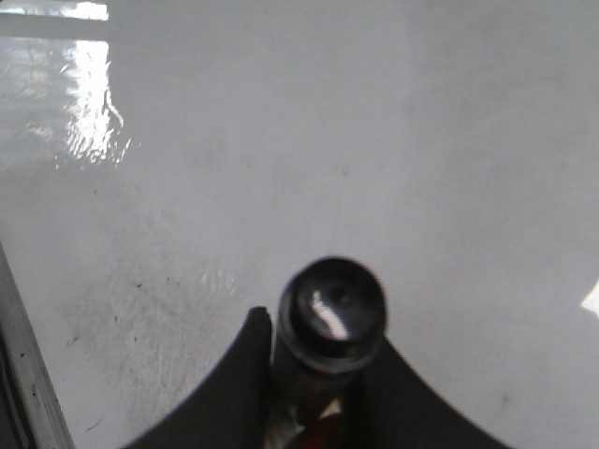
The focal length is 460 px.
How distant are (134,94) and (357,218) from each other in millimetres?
272

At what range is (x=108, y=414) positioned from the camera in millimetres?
288

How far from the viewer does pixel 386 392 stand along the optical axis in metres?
0.075

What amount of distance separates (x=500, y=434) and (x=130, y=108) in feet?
1.289

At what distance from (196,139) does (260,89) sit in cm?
6.9

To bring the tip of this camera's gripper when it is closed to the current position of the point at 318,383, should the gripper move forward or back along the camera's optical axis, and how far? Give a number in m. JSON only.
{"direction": "back", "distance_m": 0.038}

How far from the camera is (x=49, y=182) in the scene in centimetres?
42.0

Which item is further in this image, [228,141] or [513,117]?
[228,141]

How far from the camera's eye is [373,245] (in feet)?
0.943

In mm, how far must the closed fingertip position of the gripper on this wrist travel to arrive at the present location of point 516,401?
159

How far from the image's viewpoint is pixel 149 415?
0.917 feet

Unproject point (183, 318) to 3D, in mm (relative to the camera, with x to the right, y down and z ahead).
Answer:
(-79, 69, 306)

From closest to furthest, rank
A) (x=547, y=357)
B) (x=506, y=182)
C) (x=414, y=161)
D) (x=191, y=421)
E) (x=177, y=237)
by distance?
(x=191, y=421), (x=547, y=357), (x=506, y=182), (x=414, y=161), (x=177, y=237)

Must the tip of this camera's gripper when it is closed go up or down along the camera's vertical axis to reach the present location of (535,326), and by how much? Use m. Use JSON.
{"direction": "down", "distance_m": 0.026}

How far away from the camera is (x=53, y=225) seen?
1.272 feet

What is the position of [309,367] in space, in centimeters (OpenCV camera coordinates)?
(0.1, 2.4, 7.2)

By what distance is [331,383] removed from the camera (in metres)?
0.077

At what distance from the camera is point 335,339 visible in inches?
2.61

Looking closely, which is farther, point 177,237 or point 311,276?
point 177,237

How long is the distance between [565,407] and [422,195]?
0.136m

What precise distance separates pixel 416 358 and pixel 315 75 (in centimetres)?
23.1

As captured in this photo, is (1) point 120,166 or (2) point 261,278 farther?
(1) point 120,166

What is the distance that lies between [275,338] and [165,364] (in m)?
0.228

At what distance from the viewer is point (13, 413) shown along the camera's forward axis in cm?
29.7

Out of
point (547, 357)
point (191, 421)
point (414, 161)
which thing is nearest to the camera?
point (191, 421)

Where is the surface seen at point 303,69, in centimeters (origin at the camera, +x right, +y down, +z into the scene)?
(0.0, -11.9, 37.8)

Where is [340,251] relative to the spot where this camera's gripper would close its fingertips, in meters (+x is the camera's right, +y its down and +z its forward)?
(0.023, -0.008, 0.176)
